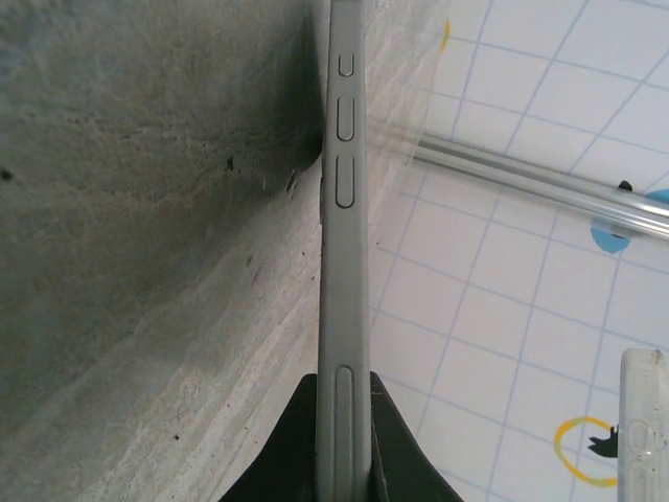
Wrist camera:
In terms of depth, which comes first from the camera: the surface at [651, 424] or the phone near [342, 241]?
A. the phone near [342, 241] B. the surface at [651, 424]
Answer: A
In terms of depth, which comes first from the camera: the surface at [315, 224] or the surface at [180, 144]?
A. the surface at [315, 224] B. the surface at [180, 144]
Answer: B
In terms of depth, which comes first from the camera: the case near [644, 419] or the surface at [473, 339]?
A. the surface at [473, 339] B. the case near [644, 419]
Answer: B
